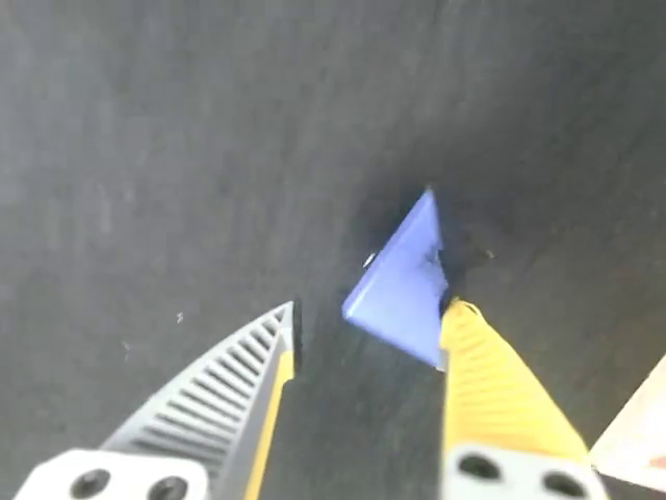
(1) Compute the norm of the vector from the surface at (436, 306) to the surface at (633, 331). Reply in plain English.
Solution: Straight line: 7.1 centimeters.
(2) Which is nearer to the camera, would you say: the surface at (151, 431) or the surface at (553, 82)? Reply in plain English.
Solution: The nearer one is the surface at (151, 431).
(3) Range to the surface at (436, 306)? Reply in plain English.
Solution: Maybe 14.9 centimeters.
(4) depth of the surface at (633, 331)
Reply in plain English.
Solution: That's 16.1 centimeters.
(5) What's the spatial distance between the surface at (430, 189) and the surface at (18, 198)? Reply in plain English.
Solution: 12.0 centimeters
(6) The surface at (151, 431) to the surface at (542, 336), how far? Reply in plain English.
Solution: Close to 13.1 centimeters.
